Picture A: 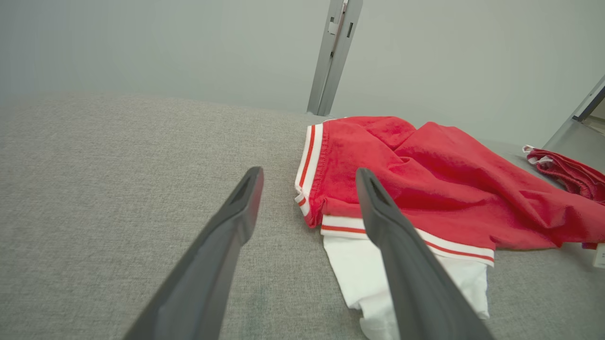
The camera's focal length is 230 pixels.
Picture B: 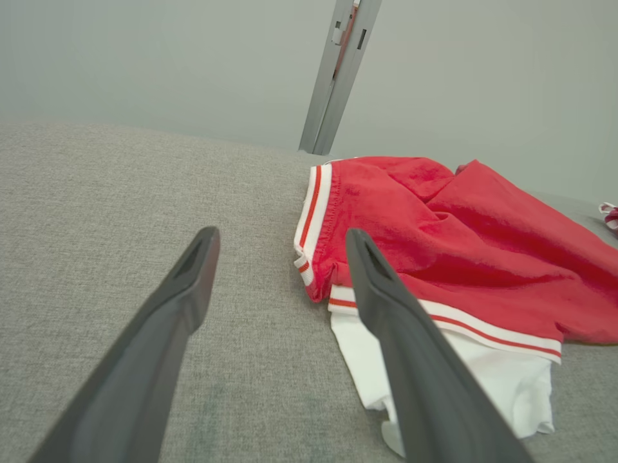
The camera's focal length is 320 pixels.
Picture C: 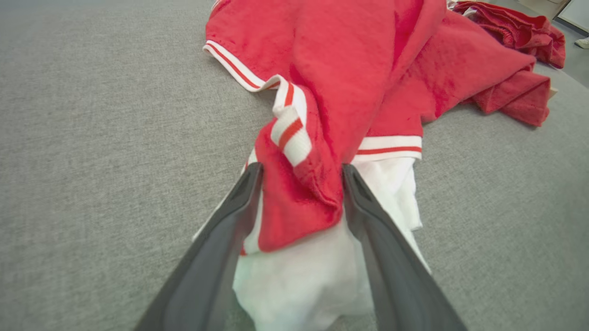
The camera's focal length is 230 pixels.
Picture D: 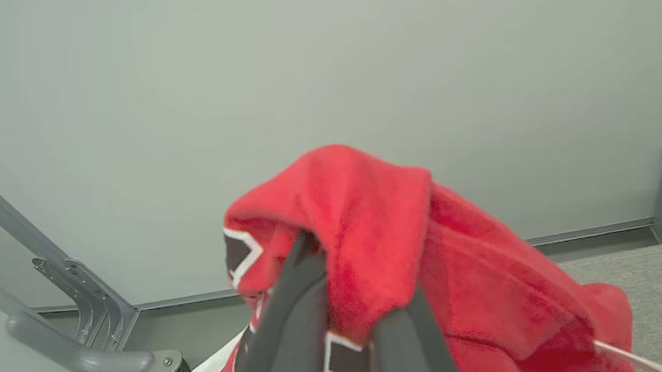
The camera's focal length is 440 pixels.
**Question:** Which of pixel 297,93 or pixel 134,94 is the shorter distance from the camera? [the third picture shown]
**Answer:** Pixel 297,93.

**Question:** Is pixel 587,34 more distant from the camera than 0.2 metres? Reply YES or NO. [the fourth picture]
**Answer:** YES.

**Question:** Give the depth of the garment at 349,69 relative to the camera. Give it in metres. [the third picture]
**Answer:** 0.137 metres.

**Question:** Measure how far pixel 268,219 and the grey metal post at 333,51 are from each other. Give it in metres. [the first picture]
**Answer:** 0.562 metres.

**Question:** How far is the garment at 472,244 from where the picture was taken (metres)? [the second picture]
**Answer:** 0.233 metres.

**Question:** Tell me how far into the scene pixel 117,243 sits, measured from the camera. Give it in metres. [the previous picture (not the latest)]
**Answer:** 0.095 metres.

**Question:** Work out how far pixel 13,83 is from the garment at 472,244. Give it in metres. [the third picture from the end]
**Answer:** 0.794 metres.

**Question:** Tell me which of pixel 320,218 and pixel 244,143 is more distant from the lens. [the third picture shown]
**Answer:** Pixel 244,143.

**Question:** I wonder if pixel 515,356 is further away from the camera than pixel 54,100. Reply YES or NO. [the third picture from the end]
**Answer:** NO.

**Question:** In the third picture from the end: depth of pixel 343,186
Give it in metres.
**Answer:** 0.217 metres.

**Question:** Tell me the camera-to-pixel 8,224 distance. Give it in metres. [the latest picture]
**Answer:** 0.661 metres.

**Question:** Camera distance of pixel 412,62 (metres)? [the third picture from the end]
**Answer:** 0.630 metres.

